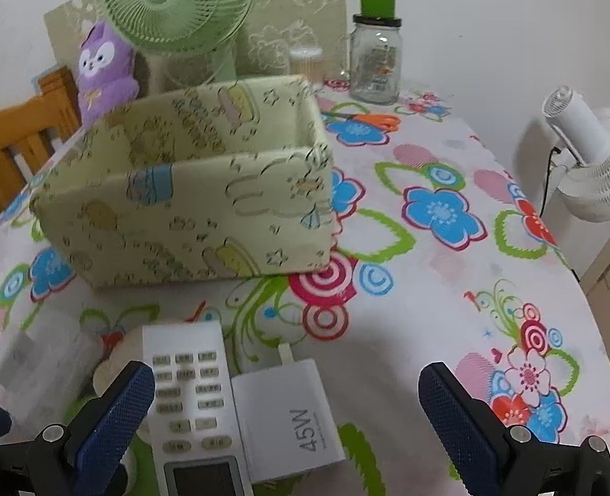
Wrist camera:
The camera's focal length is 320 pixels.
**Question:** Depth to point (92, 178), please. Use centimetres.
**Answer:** 22.2

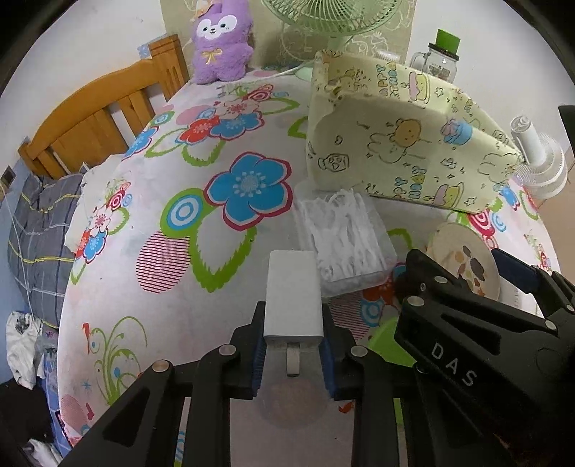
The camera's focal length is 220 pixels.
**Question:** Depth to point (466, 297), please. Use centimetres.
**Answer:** 6.6

